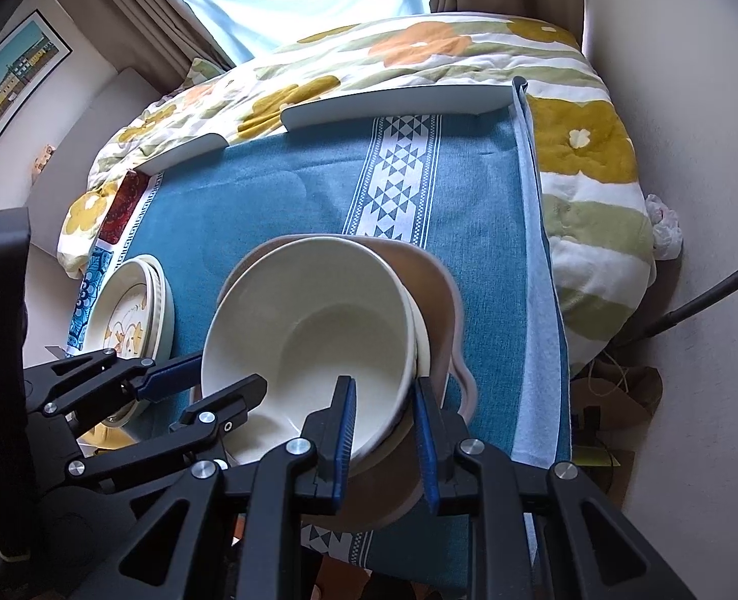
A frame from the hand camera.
Operator: What's the distance from my viewpoint to the spot at pixel [158, 380]? (Unit: cm)
Robot: 13.0 centimeters.
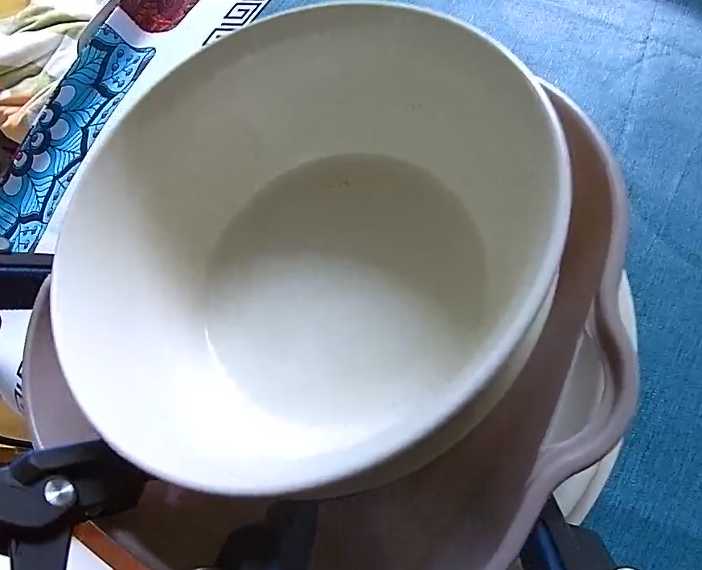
Operator: What's the distance from my viewpoint to the spot at pixel [511, 70]? (Unit: cm)
Robot: 9.6 centimeters.
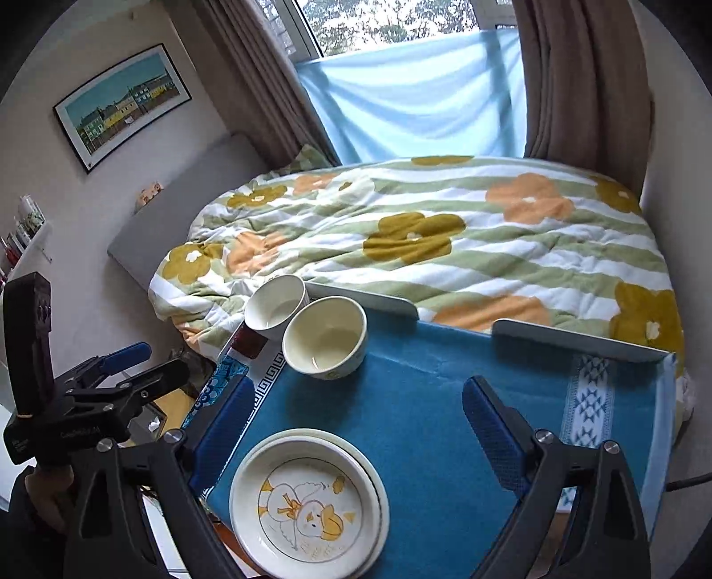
Operator: What's the distance from my viewpoint to the spot at pixel [176, 146]? (Unit: cm)
Robot: 108.5 centimeters.
